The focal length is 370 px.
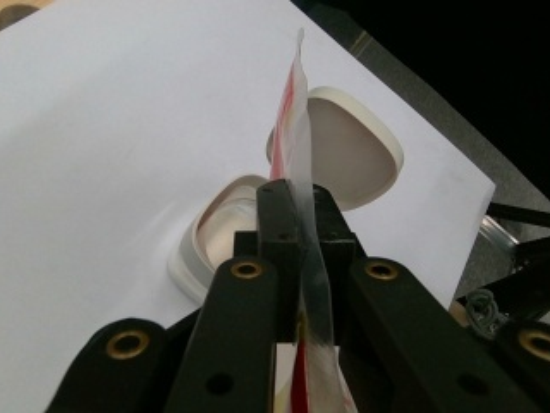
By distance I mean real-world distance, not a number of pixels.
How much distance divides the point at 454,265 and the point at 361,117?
0.306 m

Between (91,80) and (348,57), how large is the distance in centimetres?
30.2

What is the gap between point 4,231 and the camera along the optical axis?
26.7 centimetres

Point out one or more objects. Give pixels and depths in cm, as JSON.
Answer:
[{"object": "white sheet", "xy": [61, 172], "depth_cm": 29.6}]

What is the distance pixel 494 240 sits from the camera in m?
1.449

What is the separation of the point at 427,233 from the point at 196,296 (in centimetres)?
27.3

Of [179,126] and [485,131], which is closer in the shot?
[179,126]

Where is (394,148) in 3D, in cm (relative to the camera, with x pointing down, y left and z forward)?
(-3.0, -6.3, 20.1)

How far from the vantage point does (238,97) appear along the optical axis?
0.388 meters

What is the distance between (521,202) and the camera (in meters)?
1.492

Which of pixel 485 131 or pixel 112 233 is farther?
pixel 485 131

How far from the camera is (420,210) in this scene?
43.6 centimetres

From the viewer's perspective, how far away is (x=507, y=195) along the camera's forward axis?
1515 mm

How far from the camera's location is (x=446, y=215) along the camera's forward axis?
44.9cm

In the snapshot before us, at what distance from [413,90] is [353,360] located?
1.556m

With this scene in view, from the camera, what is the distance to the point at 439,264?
424 mm

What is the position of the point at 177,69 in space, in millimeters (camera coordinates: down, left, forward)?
(-138, 98, 370)

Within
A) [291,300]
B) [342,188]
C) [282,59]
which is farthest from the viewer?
[282,59]
